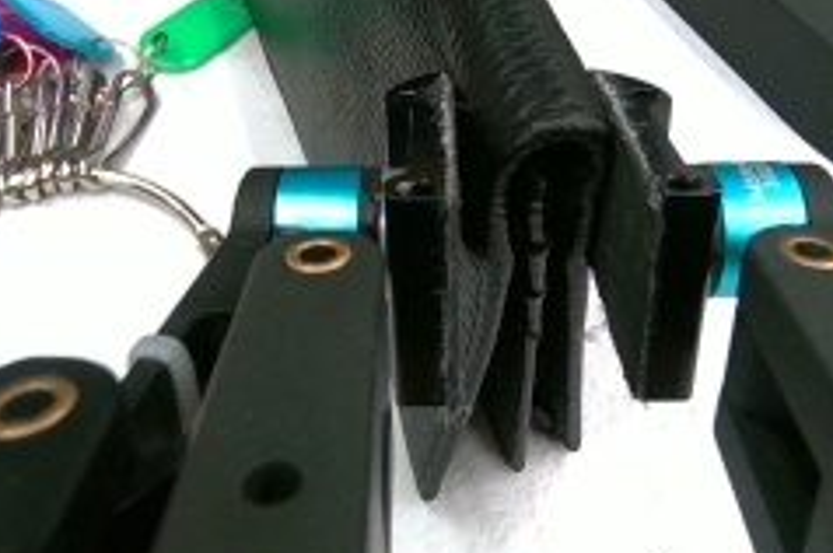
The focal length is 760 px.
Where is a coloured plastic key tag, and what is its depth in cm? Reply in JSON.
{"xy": [187, 40], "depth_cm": 22.3}
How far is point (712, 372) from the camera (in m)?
0.165
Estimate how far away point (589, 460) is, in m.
0.150
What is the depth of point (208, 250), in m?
0.180
